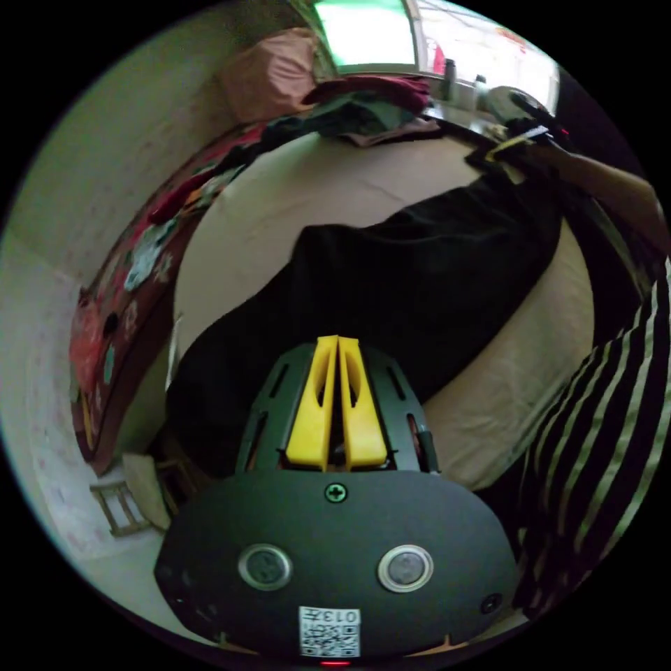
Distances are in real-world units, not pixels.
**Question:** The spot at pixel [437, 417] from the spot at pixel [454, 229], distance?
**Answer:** 317 millimeters

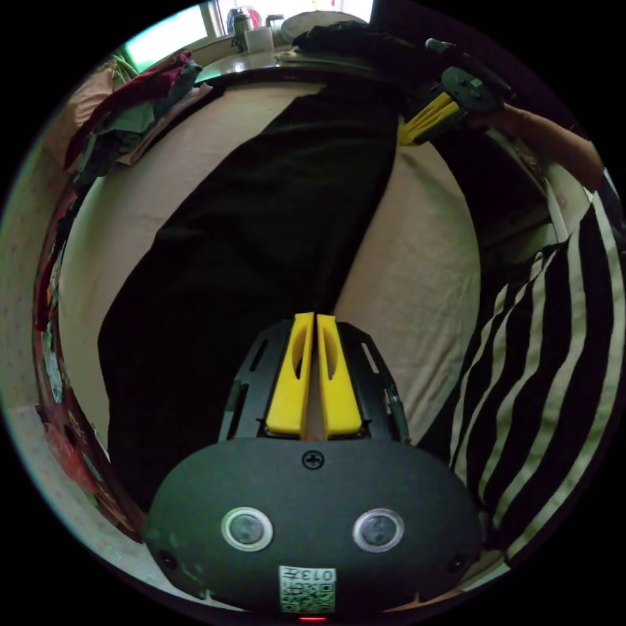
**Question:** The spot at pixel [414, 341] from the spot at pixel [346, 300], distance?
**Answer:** 101 millimeters

